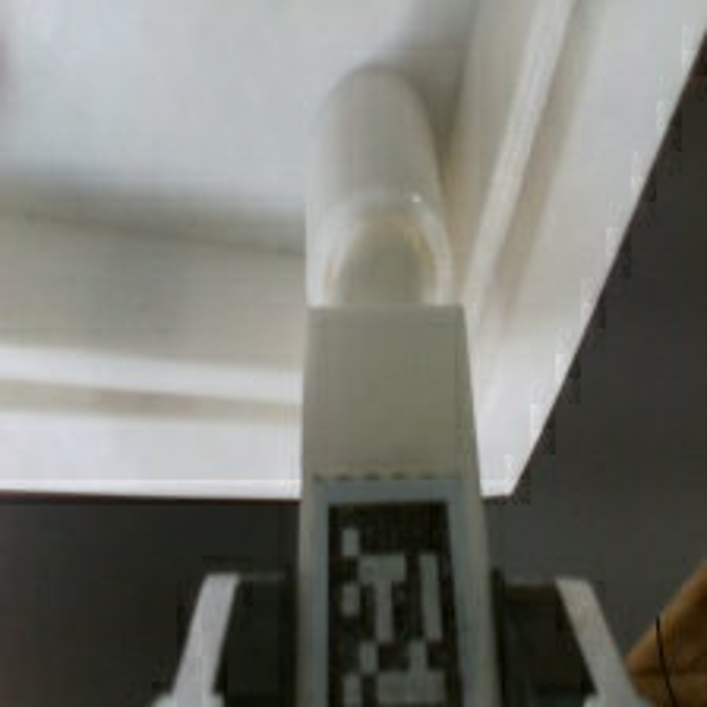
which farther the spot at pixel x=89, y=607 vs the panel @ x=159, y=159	The spot at pixel x=89, y=607.
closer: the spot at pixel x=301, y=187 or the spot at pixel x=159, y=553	The spot at pixel x=301, y=187.
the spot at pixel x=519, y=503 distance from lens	21.1 centimetres.
